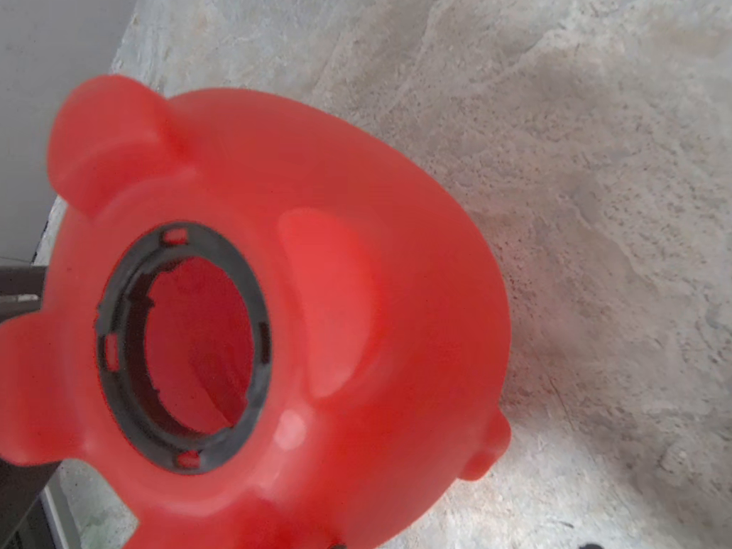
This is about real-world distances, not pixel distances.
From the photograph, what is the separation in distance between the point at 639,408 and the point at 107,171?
13.7cm

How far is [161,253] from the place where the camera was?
9.9cm

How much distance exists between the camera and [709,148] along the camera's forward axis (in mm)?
121

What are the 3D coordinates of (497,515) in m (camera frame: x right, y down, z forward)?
(0.043, 0.074, 0.149)

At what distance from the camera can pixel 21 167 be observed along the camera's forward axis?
49.5 centimetres

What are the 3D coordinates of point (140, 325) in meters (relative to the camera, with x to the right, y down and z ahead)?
(-0.043, 0.010, 0.105)

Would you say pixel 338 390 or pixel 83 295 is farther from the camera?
pixel 83 295

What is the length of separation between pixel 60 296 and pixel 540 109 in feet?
0.466

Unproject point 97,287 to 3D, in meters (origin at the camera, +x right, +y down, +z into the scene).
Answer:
(-0.050, 0.003, 0.105)

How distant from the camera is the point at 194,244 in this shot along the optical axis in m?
0.095

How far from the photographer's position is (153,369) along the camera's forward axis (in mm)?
106

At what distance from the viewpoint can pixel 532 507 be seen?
14.1 centimetres

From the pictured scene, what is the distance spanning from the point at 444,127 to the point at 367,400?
131 mm

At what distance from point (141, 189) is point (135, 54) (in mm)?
320

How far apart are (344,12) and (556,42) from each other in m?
0.112

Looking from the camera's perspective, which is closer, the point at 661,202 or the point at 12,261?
the point at 661,202

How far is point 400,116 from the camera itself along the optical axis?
7.96 inches

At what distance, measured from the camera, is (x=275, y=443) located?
0.281ft

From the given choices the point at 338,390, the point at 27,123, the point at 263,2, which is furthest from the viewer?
the point at 27,123

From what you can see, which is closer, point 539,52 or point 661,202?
point 661,202

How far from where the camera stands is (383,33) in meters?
0.215

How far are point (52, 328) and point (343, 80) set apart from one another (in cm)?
15.9

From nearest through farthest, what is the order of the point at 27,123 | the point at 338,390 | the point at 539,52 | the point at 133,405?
the point at 338,390 → the point at 133,405 → the point at 539,52 → the point at 27,123
